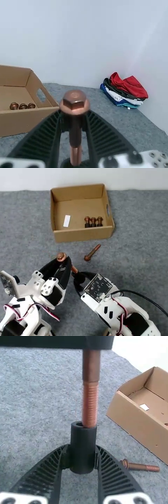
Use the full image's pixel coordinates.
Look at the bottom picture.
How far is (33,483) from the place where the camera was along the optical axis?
0.279ft

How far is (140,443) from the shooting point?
0.31 metres

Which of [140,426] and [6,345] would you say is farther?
[140,426]

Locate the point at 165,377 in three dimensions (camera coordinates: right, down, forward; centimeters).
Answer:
(20.6, -10.7, 39.3)

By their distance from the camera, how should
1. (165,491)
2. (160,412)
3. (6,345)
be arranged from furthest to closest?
(160,412)
(165,491)
(6,345)

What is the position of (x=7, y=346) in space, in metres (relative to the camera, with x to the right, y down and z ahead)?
(-0.039, -0.038, 0.083)

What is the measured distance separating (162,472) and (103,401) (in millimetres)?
190

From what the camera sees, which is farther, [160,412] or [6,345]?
[160,412]

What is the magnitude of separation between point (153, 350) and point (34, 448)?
0.42 meters

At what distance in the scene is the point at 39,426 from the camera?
0.947 ft

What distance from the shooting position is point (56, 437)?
11.08 inches

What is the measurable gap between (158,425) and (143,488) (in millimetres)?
107

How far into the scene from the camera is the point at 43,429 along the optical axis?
286 mm

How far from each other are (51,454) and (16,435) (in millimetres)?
179

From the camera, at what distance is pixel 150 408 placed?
38.5cm

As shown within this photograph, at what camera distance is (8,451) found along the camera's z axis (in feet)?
0.81

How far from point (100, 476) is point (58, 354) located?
1.399ft

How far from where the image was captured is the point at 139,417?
0.930 feet

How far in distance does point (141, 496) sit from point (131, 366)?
49.3 centimetres

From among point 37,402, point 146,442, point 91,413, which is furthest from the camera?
point 37,402

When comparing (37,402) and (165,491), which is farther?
(37,402)

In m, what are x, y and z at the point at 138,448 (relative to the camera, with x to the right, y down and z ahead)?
(0.106, 0.056, 0.304)

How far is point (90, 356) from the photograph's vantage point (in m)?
0.10
